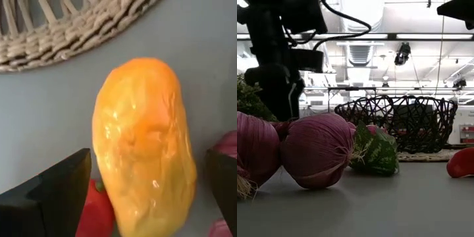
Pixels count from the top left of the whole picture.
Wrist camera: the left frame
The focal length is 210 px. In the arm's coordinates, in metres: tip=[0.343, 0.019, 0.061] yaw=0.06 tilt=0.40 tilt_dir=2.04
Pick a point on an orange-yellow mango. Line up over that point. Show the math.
Orange-yellow mango: at (143, 145)
Going straight down, the gripper lands at: (150, 156)
Gap right in the picture ≈ -0.003 m
Gap up in the picture ≈ 0.005 m
Picture right, in the arm's axes = (cos(yaw), sin(yaw)) = (cos(0.06), sin(0.06)) = (0.998, 0.060)
Picture up, in the arm's axes = (-sin(yaw), cos(yaw)) = (-0.060, 0.998)
Move = gap right × picture right + gap up × picture up = -0.003 × (0.998, 0.060) + 0.005 × (-0.060, 0.998) = (-0.003, 0.005) m
Goal = tip + move = (0.343, 0.019) + (-0.003, 0.005) = (0.340, 0.024) m
Length of the move = √((-0.003)² + 0.005²) = 0.006 m
Already lined up (within 0.02 m)? 0.006 < 0.02, so yes
